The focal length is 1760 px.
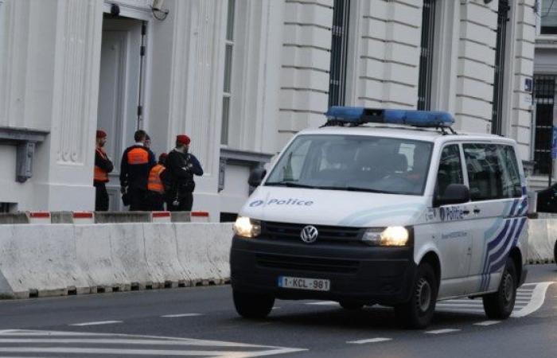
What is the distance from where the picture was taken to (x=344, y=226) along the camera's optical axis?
15.2 m

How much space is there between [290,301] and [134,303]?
194 centimetres

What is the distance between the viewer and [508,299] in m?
18.0

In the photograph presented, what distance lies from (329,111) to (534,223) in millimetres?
17390

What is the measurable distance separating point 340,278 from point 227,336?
1.40 m

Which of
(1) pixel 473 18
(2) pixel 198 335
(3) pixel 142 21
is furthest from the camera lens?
(1) pixel 473 18

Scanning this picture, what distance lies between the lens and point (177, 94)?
28.8 metres

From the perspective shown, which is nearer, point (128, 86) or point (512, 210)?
point (512, 210)

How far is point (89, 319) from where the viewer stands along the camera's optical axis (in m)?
15.9

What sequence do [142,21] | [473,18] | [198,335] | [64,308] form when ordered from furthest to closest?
1. [473,18]
2. [142,21]
3. [64,308]
4. [198,335]

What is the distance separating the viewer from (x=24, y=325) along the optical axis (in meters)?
15.0

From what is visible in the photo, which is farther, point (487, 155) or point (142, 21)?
point (142, 21)

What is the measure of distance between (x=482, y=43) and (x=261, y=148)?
10.00 m

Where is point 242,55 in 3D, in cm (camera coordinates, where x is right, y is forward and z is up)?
(-64, 3127, 220)

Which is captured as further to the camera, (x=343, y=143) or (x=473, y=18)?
(x=473, y=18)

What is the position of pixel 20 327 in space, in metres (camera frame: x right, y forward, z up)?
(-2.18, 14.82, -1.25)

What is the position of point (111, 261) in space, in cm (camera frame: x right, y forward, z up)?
(-192, 2023, -95)

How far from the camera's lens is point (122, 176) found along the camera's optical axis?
26422 mm

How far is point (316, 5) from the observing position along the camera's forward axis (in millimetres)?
31891

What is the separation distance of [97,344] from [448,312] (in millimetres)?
6290

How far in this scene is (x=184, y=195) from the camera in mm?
26750

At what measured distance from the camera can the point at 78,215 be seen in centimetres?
2075

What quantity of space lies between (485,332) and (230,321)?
2344mm
